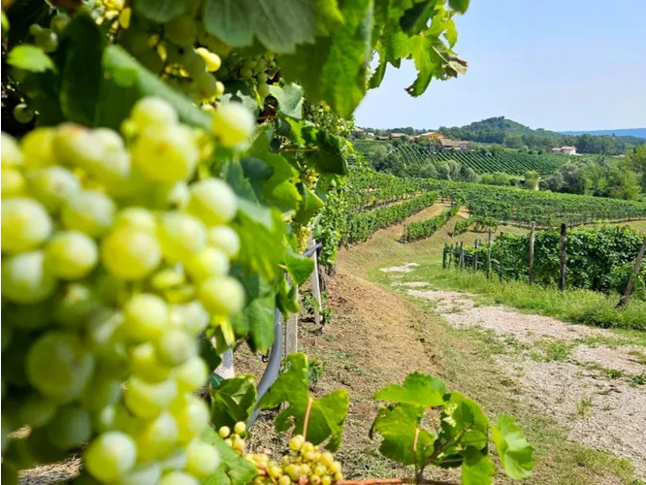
From the camera's point of view, is the green grape located at (59, 366) more than 13 inches away? Write 1 for yes and 0 for no.
0
What distance separates point (29, 226) from the camera in inches? Reply in plain English.
From where the picture was taken, point (29, 226) is about 7 inches away.
Distance of point (52, 142) from the lens in inches? Reply in plain English.
Point (52, 142) is at a depth of 7 inches.
